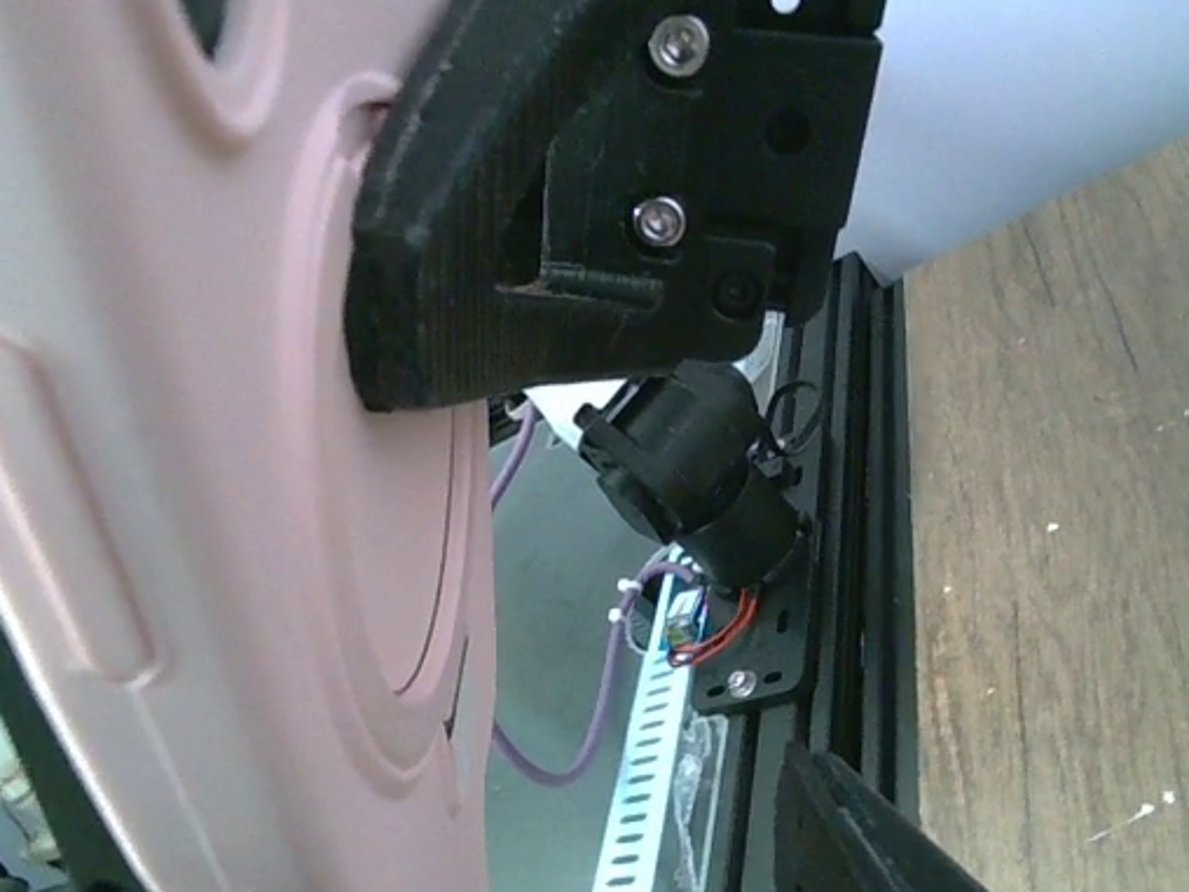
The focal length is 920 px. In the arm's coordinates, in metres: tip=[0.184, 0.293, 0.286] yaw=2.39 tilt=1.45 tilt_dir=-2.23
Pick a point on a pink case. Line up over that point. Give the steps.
Pink case: at (232, 565)
Where the gripper would land: below the image
Error right in the image: about 0.015 m
Error up in the image: about -0.024 m (measured in the arm's xy plane; from this camera angle, the point appears above the landing spot)
Image right, in the arm's axes = (cos(yaw), sin(yaw)) = (cos(2.39), sin(2.39)) = (-0.731, 0.683)
Image up, in the arm's axes = (-sin(yaw), cos(yaw)) = (-0.683, -0.731)
Move = error right * image right + error up * image up = 0.015 * (-0.731, 0.683) + (-0.024) * (-0.683, -0.731) = (0.005, 0.028) m
Goal = tip + move = (0.184, 0.293) + (0.005, 0.028) = (0.189, 0.321) m
Length of the move = sqrt(0.005^2 + 0.028^2) = 0.028 m
Lined up before moving (within 0.02 m)? 0.028 >= 0.02, so no
